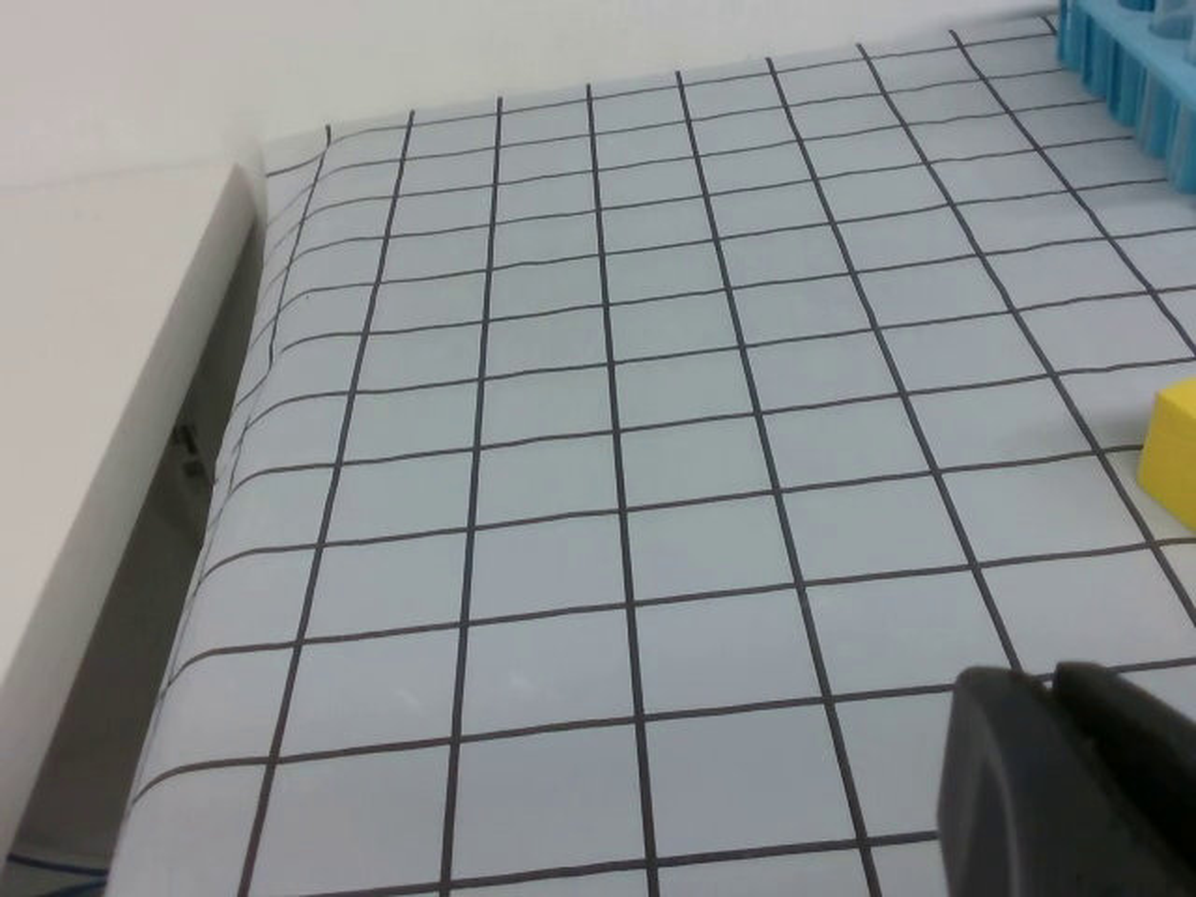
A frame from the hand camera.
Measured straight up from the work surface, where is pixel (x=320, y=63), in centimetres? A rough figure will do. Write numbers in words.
four centimetres
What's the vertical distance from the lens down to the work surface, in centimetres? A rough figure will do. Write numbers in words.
twenty-three centimetres
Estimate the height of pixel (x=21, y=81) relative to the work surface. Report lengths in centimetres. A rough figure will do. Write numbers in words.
five centimetres
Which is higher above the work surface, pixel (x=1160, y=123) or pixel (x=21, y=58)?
pixel (x=21, y=58)
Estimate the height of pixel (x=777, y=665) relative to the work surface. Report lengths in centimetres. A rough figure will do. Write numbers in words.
zero centimetres
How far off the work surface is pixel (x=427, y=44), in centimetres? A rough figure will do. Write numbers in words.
four centimetres
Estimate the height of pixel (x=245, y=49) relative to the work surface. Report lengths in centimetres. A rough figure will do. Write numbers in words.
five centimetres
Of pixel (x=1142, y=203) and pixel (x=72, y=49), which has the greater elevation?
pixel (x=72, y=49)
